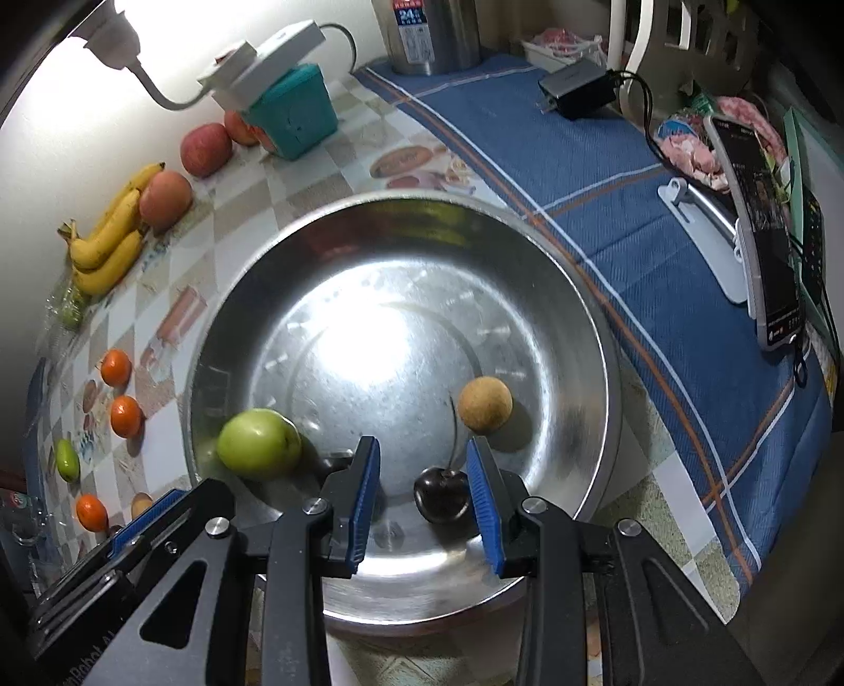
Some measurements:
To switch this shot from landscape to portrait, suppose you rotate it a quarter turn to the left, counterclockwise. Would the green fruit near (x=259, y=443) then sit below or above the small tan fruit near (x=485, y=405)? Below.
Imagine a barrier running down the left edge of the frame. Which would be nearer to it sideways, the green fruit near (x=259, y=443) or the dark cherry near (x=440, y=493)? The green fruit.
